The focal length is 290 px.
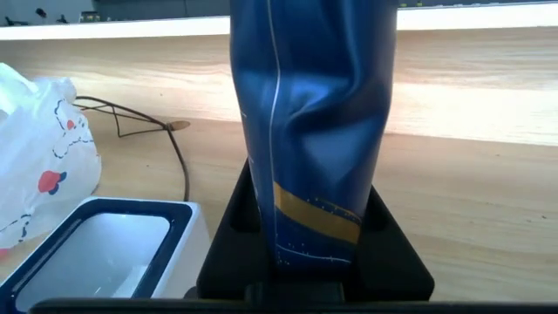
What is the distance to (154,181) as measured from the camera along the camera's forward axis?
360 millimetres

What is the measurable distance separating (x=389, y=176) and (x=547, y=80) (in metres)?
0.220

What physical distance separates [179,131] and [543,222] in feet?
1.601

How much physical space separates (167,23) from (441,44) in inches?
13.32

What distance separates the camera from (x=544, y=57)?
1.072 ft

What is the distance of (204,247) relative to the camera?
196 mm

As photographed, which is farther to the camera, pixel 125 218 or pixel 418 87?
pixel 418 87

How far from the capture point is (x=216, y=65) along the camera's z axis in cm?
47.4

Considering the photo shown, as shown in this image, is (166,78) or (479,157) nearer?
(479,157)

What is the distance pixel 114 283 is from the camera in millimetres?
149

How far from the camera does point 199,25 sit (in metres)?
0.335

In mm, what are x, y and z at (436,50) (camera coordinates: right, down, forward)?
(198, -135, 353)

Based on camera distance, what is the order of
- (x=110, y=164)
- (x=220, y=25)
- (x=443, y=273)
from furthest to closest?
(x=110, y=164), (x=220, y=25), (x=443, y=273)

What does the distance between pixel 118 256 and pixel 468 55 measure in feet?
1.369

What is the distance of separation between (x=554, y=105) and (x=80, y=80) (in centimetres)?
78.3

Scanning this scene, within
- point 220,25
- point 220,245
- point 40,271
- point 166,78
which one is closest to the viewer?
point 220,245

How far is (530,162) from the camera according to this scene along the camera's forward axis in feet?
1.132

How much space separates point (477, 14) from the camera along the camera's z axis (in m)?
0.245

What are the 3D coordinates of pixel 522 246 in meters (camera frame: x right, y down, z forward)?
(0.207, 0.075, 0.239)

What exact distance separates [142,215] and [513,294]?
0.873 feet

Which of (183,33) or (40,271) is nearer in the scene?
(40,271)

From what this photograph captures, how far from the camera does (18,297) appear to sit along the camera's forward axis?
0.144m

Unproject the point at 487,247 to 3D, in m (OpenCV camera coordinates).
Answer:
(0.178, 0.076, 0.240)
